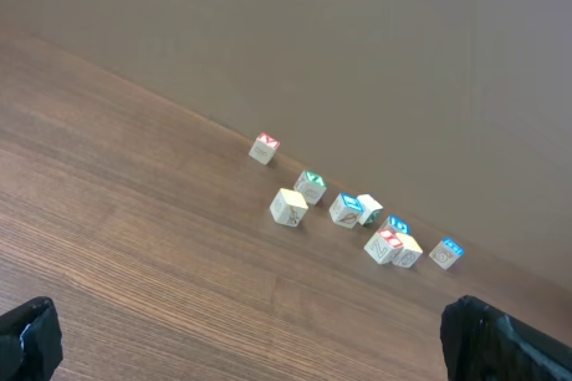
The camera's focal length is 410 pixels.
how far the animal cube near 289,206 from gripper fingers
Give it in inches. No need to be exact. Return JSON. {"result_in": 14}
